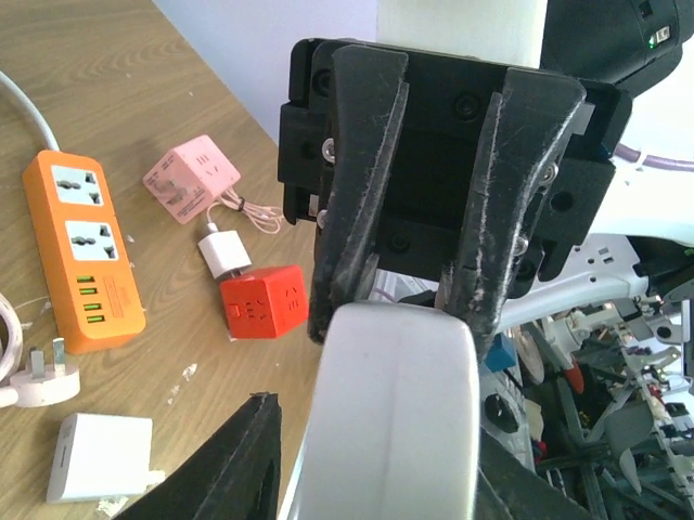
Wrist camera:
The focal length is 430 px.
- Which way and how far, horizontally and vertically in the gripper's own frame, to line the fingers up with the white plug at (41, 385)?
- The in-plane displacement from the gripper axis to the white plug at (41, 385) amounts to 18.4 centimeters left and 10.3 centimeters down.
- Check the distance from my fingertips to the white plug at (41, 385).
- Close to 24.6 centimeters.
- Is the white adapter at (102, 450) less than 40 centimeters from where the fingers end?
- Yes
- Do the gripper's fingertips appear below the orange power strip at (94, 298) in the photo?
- Yes.
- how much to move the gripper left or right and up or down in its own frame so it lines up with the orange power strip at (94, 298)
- Aligning the claw with the orange power strip at (94, 298) in the tool frame takes 18.3 centimeters left and 8.2 centimeters down.
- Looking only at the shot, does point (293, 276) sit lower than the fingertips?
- No.
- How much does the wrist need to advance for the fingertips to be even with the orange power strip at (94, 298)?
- The orange power strip at (94, 298) is 19.5 centimeters ahead.
